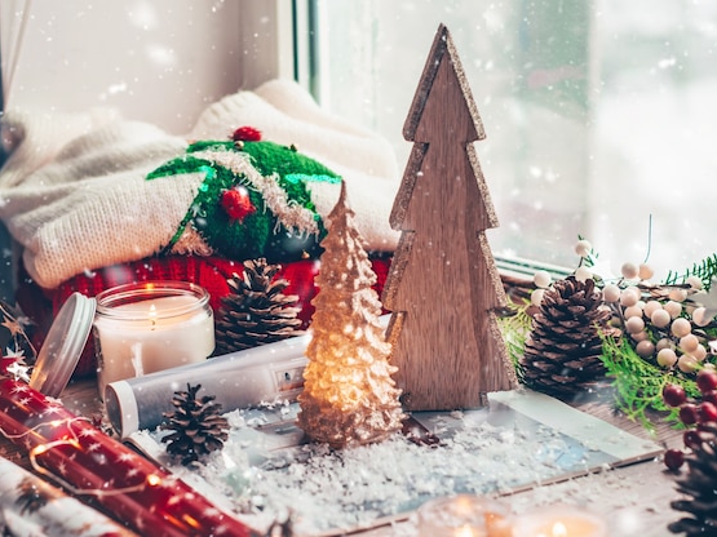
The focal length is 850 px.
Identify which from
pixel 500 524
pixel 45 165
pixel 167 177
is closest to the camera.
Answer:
pixel 500 524

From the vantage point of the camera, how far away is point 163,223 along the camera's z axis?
976 mm

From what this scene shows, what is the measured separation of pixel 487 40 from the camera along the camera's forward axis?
1.23 metres

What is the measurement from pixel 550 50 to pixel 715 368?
1.73ft

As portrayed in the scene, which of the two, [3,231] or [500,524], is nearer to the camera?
[500,524]

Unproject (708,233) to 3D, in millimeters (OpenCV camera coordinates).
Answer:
(413, -42, 1011)

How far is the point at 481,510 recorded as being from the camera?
1.86 feet

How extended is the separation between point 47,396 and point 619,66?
0.77 m

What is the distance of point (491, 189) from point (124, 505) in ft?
2.69

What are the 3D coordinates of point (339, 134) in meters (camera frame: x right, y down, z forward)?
(-0.03, -0.19, 1.23)

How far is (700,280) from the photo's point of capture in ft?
2.88

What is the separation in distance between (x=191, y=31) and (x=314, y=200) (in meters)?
0.67

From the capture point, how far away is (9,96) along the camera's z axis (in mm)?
1353

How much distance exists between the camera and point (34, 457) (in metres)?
0.70

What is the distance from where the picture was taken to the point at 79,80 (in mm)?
1443

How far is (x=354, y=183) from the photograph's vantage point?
1.08m

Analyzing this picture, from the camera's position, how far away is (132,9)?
4.86 feet

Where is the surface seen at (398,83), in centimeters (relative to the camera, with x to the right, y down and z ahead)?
(7, -31, 141)

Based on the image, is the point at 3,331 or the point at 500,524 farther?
the point at 3,331

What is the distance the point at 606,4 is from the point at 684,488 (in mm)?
690

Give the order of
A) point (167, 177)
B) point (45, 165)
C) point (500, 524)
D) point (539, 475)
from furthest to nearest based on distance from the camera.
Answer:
point (45, 165), point (167, 177), point (539, 475), point (500, 524)

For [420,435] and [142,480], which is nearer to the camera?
[142,480]

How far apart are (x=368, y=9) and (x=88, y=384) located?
821 mm
